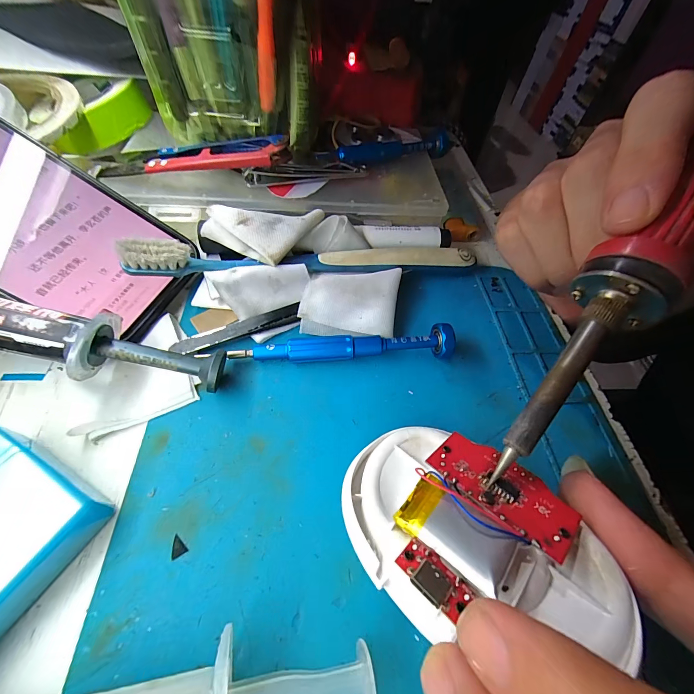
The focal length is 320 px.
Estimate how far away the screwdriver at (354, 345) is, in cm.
15.0
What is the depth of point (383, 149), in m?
0.202
